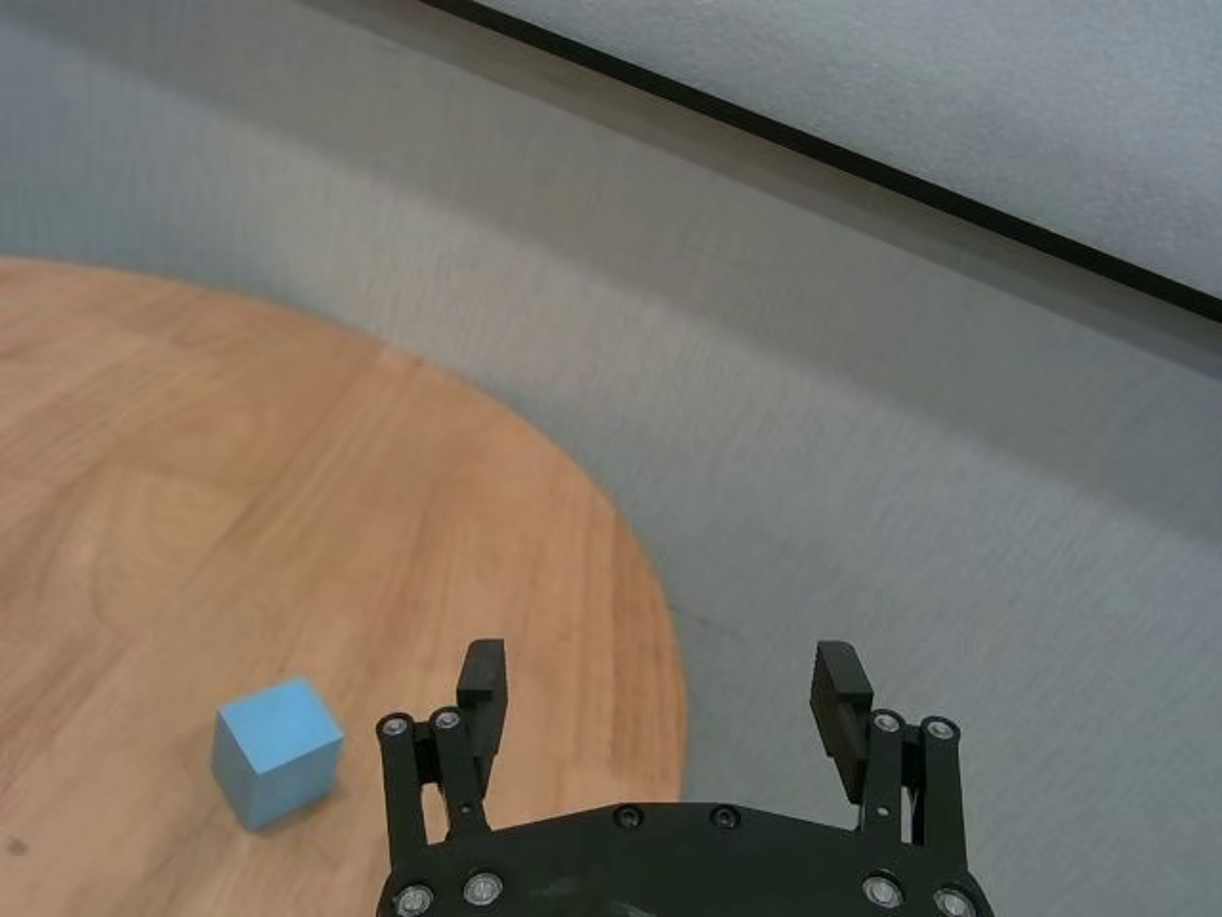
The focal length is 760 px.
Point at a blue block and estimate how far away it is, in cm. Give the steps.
Position in the image: (277, 740)
Edges: (216, 779), (334, 720)
Span in the image = sqrt((334 - 216)^2 + (779 - 720)^2) = 132 px
Physical span: about 4.3 cm
Distance from the camera = focal length * physical span / span in the image = 760 * 4.3 / 132 = 24.8 cm
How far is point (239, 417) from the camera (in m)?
0.442
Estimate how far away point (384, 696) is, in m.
0.308
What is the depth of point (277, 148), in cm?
55.7
